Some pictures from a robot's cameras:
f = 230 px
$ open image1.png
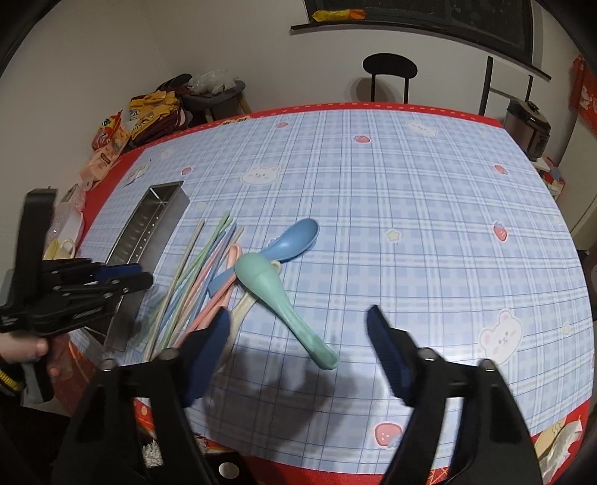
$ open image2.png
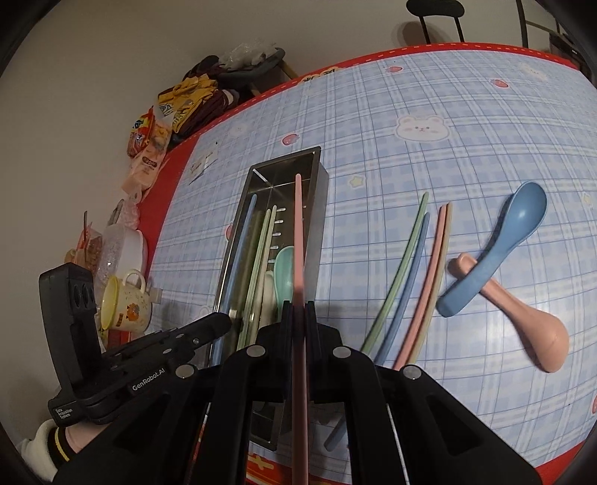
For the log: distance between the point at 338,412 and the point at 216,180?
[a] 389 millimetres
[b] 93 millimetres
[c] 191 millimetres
[a]

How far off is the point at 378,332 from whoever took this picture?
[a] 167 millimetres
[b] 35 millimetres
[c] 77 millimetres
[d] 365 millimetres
[a]

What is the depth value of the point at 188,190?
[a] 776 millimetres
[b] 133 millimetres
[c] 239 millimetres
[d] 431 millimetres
[d]

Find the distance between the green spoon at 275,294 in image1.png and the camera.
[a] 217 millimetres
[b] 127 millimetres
[a]

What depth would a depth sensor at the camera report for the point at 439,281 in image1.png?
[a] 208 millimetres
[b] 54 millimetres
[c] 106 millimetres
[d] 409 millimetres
[a]

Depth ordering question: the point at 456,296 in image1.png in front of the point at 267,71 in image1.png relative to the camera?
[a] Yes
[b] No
[a]

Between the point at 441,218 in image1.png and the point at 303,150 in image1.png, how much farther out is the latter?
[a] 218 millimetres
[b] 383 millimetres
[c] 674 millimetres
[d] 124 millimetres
[d]

